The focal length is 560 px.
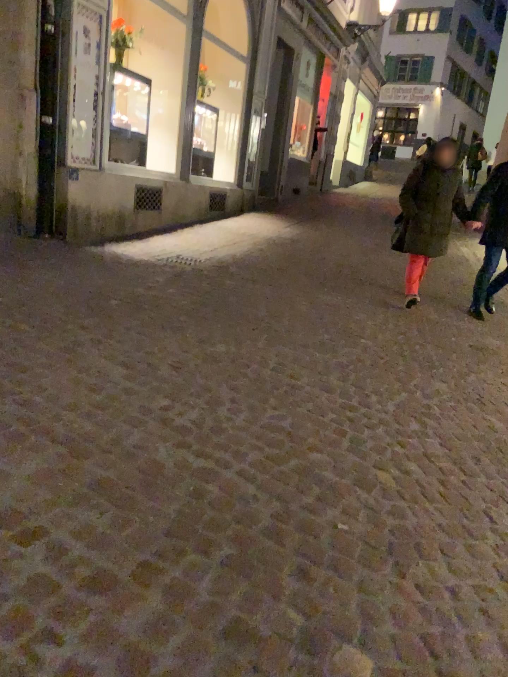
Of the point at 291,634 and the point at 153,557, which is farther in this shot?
the point at 153,557

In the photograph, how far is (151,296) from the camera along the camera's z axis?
4371mm

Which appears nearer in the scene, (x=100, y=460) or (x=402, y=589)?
(x=402, y=589)

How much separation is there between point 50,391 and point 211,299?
7.04 feet

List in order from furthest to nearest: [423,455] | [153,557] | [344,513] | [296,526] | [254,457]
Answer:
1. [423,455]
2. [254,457]
3. [344,513]
4. [296,526]
5. [153,557]

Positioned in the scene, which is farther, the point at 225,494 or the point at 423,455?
the point at 423,455

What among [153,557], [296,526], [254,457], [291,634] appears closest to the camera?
[291,634]

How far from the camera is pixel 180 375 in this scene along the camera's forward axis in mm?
3031

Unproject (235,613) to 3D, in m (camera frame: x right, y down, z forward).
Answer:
(-0.05, 0.78, 1.55)

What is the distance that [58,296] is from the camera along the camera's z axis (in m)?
4.03

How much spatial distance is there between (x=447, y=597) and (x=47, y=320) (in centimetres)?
274

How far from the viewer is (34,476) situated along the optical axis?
196 cm

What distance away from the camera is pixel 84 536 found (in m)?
1.71

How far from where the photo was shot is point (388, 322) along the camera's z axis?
4.83 meters

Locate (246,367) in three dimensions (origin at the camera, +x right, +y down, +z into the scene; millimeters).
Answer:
(-41, 216, 3299)

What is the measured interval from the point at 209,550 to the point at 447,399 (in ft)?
6.96

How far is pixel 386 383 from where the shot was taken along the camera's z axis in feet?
11.4

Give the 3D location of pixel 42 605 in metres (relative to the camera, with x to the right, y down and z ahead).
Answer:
(-0.54, 0.71, 1.45)

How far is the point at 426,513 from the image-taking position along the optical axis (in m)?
2.21

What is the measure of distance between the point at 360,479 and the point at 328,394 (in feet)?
2.73

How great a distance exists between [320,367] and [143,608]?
2194mm

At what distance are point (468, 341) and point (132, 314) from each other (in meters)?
2.77

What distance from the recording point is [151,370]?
3.03 m
